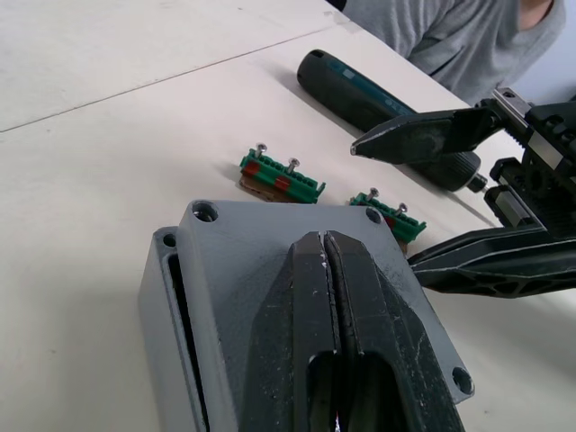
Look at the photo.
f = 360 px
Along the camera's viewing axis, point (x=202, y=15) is 32 cm out.
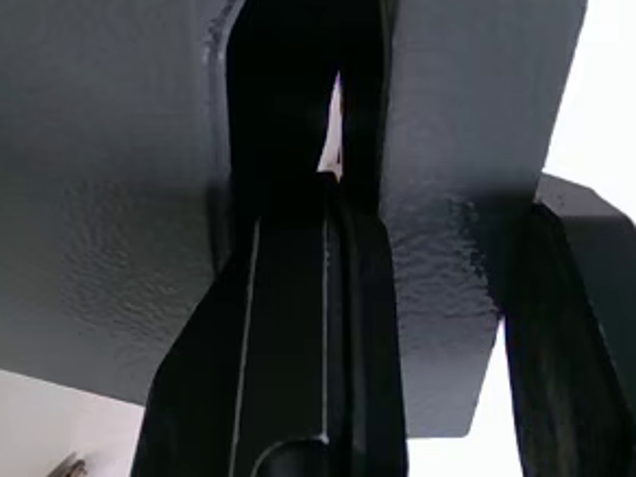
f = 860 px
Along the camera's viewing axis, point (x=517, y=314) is 9 cm out.
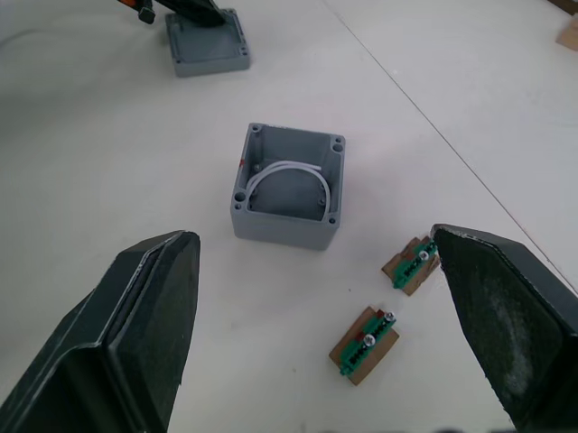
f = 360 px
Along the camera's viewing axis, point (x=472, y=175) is 31 cm out.
